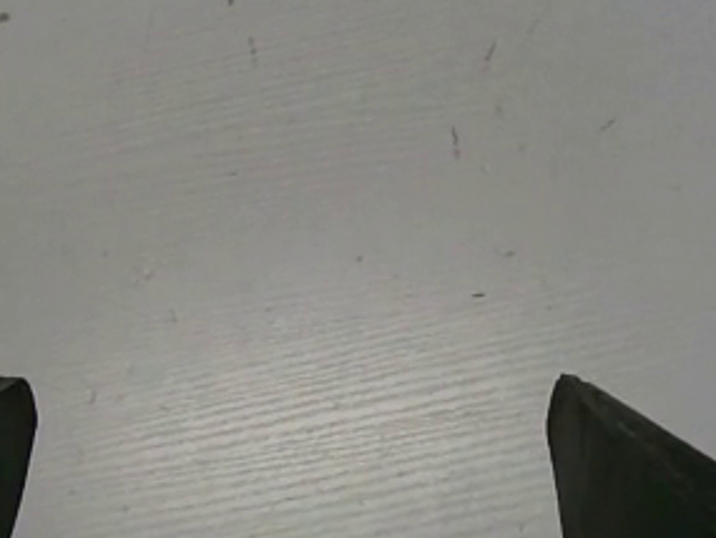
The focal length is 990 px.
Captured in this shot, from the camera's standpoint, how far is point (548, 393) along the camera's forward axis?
385 mm

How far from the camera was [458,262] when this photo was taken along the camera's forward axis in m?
0.407

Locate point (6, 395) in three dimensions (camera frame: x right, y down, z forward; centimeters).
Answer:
(-5.0, 1.8, 13.9)

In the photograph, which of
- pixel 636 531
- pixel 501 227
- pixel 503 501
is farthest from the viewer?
pixel 501 227

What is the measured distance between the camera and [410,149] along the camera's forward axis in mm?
426

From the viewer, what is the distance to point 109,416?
403 millimetres

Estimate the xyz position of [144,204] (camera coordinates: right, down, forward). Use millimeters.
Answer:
(-94, -28, 432)

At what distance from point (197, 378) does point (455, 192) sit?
0.133 metres

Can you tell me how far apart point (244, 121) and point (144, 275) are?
0.269 feet

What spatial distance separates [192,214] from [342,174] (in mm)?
68

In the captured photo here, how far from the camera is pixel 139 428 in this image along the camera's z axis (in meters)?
0.399

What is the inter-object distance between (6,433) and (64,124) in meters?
0.336

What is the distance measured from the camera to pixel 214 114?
443mm

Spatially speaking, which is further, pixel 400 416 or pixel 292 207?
pixel 292 207

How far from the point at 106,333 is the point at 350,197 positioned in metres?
0.119

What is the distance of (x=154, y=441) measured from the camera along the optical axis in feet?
1.303

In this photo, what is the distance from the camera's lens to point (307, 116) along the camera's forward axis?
43.7 centimetres

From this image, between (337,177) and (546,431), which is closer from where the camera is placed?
(546,431)

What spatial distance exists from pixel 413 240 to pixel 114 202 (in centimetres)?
13.4

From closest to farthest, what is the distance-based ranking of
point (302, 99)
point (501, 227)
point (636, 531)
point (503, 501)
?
point (636, 531), point (503, 501), point (501, 227), point (302, 99)

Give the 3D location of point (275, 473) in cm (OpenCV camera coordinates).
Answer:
(-3.3, 8.1, 38.7)

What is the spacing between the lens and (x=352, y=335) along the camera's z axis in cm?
40.2

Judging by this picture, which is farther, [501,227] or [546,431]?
[501,227]
